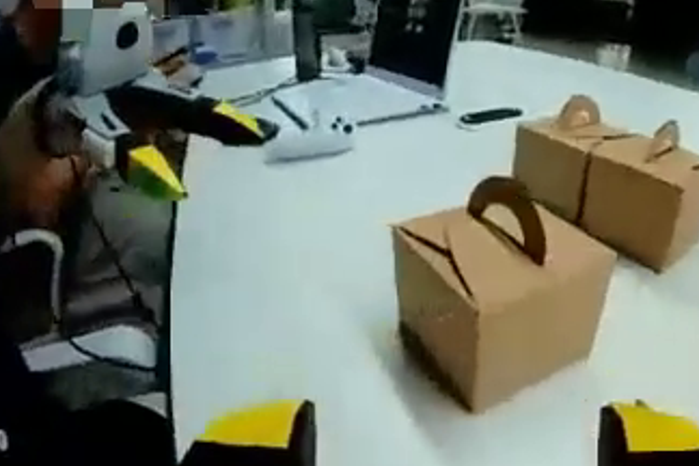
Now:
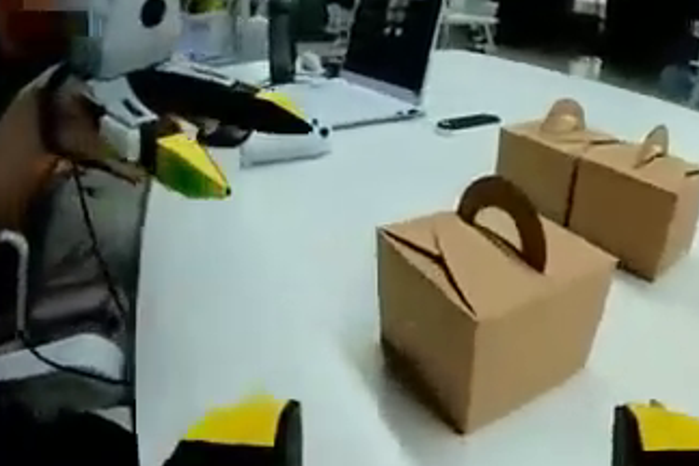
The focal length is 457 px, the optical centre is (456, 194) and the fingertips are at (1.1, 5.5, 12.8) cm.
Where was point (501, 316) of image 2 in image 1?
[501, 308]
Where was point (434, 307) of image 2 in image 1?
[443, 298]
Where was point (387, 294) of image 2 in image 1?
[403, 285]
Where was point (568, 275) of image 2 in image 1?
[567, 269]
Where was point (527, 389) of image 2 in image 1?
[532, 374]
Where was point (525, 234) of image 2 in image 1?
[527, 230]
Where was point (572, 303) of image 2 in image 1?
[571, 296]
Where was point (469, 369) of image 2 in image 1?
[474, 357]
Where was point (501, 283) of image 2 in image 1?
[503, 278]
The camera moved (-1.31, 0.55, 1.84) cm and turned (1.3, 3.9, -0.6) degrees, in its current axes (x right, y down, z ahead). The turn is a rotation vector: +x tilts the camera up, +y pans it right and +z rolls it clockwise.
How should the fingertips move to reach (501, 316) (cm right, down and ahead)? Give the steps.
Same point in image 1: (501, 308)
Lens distortion: small
With the camera's turn undone = (501, 308) rotated by (-1.3, -3.9, 0.6) degrees = (469, 319)
Parallax in x = 469 - 501 = -32 px
Pixels from centre = 469 - 456 = 13 px
Depth = (focal length * move right - pixels from centre * move ahead) / parallax = (457 * (-1.31) - 13 * 1.84) / (-32) = (-598.67 - 23.92) / (-32) = -622.59 / (-32) = 19.5 cm
Right of the camera ≈ 2.0 cm
Down from the camera ≈ 5.4 cm
Offset = (right, down, depth) - fingertips = (2.0, 5.4, 19.5) - (1.1, 5.5, 12.8) = (0.9, -0.1, 6.7) cm
Is that point where the fingertips would close? no
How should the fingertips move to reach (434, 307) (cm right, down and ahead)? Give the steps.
Same point in image 1: (443, 298)
Lens distortion: small
With the camera's turn undone = (443, 298) rotated by (-1.3, -3.9, 0.6) degrees = (410, 309)
Parallax in x = 410 - 434 = -24 px
Pixels from centre = 410 - 456 = -46 px
Depth = (focal length * move right - pixels from centre * move ahead) / parallax = (457 * (-1.31) - (-46) * 1.84) / (-24) = (-598.67 - (-84.64)) / (-24) = -514.03 / (-24) = 21.4 cm
Right of the camera = (x - centre x) * depth / focal length = (434 - 456) * 21.4 / 457 = -1.0 cm
Down from the camera = (y - centre y) * depth / focal length = (307 - 194) * 21.4 / 457 = 5.3 cm
Offset = (right, down, depth) - fingertips = (-1.0, 5.3, 21.4) - (1.1, 5.5, 12.8) = (-2.1, -0.2, 8.6) cm
Is that point where the fingertips would close? no
